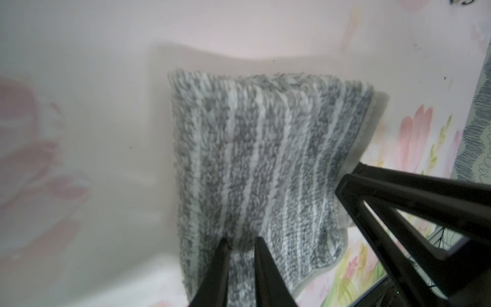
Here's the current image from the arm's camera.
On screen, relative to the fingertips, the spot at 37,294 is lower.
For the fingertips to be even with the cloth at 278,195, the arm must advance 1.7 centimetres.
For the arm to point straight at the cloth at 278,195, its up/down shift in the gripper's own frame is 2.0 centimetres up.
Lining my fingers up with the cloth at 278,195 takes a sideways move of 2.1 centimetres right.
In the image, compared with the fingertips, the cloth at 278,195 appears higher.
